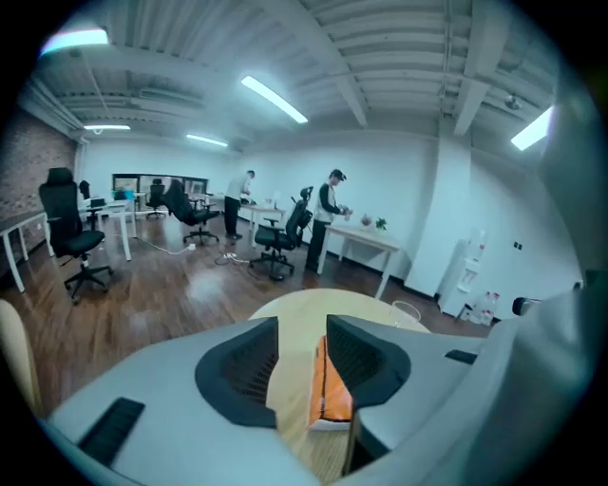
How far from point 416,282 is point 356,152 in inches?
102.07

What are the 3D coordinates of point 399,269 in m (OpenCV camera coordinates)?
(1.739, 0.494, 2.314)

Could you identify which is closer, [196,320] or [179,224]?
[196,320]

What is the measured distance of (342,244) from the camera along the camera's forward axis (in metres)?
2.934

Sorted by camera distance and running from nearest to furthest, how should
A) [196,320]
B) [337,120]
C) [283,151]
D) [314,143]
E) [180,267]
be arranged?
[196,320], [180,267], [337,120], [314,143], [283,151]

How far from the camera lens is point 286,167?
3.457 meters

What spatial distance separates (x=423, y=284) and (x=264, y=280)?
2.508 m

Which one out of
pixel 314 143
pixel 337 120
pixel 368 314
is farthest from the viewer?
pixel 314 143

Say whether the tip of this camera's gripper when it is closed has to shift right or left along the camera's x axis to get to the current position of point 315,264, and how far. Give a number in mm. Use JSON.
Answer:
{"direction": "right", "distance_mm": 190}

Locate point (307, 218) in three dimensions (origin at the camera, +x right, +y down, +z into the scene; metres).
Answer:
(0.051, -0.315, 1.932)

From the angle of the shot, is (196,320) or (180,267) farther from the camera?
(180,267)

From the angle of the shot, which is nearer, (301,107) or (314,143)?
(301,107)

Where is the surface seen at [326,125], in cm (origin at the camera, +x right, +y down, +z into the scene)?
(48.8, -249.8, 257.9)

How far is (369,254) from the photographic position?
2.666 m

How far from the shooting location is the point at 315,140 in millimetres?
2866

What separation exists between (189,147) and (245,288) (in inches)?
208.02

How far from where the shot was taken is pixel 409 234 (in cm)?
213.3

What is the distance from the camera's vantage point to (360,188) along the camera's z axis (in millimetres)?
2518

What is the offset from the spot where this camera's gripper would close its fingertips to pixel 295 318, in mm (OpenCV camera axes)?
(-30, 171, 282)

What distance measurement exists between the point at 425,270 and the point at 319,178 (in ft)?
8.770

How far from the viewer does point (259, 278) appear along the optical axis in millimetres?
1788

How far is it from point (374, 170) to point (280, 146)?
257.6 centimetres

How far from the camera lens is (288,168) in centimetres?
343.1

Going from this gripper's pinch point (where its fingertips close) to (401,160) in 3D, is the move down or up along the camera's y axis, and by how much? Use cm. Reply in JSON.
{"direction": "up", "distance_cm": 144.4}

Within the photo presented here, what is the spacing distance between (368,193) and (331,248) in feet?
4.449

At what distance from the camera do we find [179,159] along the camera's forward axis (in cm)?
350.3

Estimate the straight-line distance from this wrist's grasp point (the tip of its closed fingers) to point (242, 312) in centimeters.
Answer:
137.6
